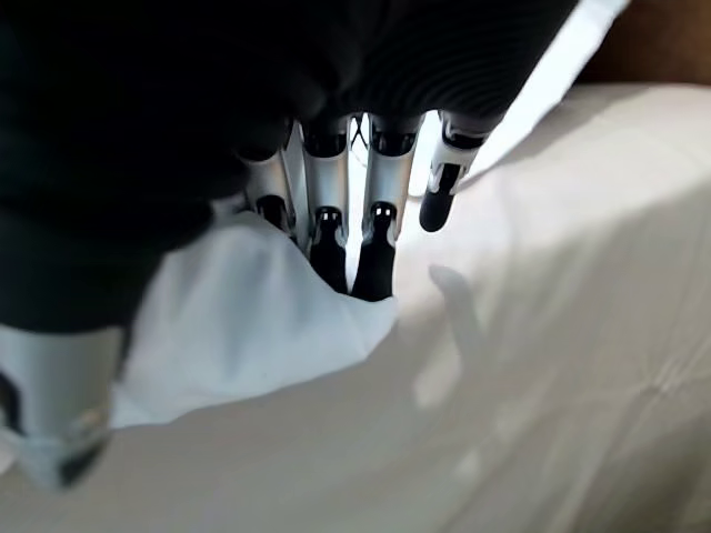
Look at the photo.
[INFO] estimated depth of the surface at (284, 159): 5.2 in
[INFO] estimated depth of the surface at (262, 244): 3.5 in
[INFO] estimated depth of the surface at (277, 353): 3.8 in
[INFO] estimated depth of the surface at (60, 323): 2.4 in
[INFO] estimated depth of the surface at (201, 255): 3.3 in
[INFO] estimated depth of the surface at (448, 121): 3.2 in
